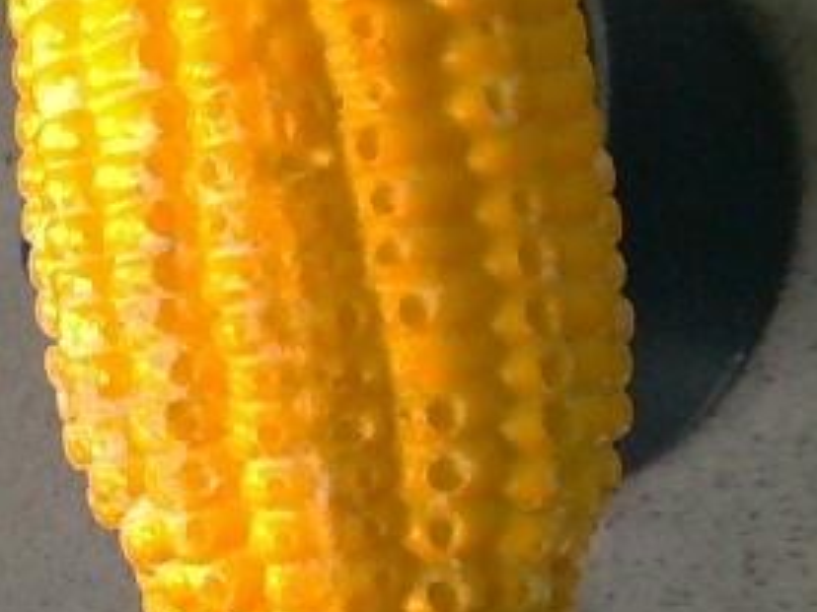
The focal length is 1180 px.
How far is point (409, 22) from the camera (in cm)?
8.3
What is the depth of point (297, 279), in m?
0.082
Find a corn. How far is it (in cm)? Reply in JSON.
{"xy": [324, 226], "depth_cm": 8.3}
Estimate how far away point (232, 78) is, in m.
0.083
